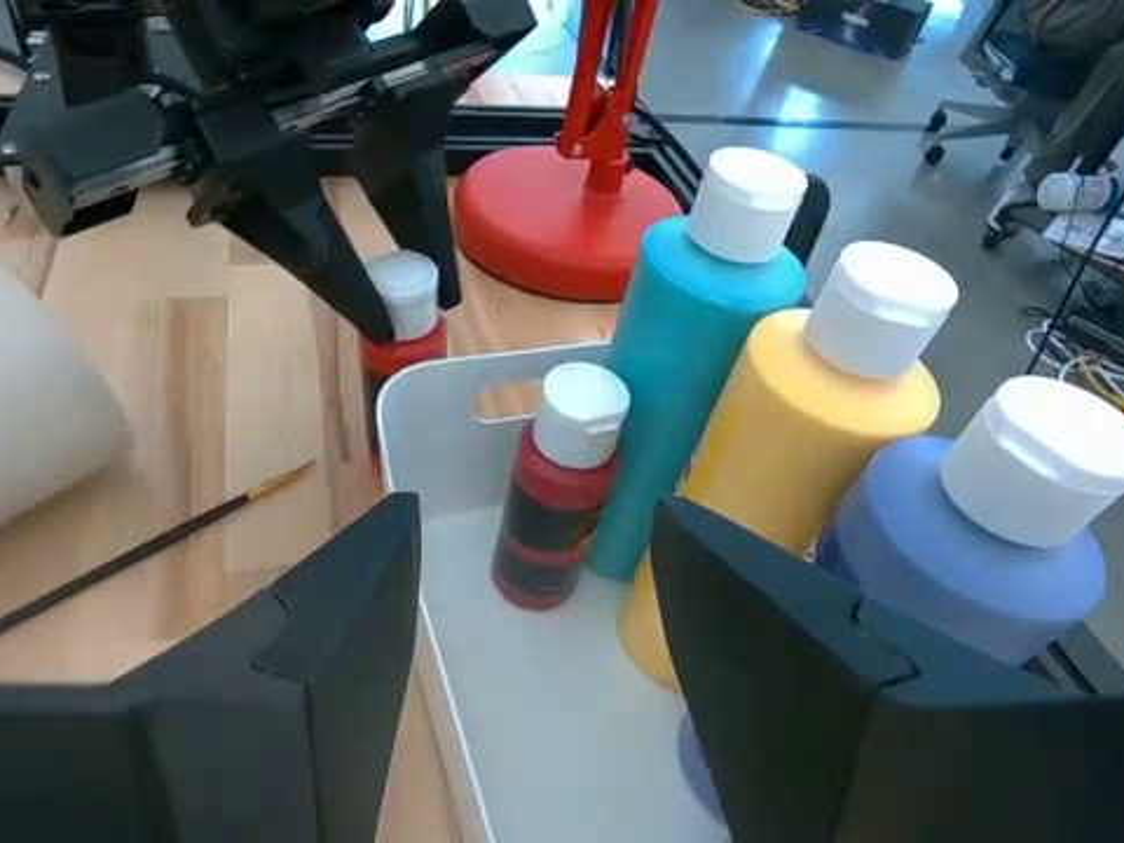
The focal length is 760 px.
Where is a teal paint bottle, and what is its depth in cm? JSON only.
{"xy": [715, 277], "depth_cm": 21.2}
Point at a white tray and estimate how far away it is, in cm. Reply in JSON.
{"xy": [556, 724], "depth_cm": 26.0}
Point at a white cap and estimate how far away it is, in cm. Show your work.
Location: (1050, 455)
Edge pixels: (979, 524), (1101, 401)
Apparent span = √((1101 − 979)² + (524 − 401)²) = 173 px
Physical span ≈ 3.2 cm
Depth = focal length × physical span ÷ apparent span = 760 × 3.2 ÷ 173 = 14.1 cm
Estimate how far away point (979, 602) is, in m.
0.15
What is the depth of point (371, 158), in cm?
28.6
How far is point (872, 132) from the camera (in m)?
2.95
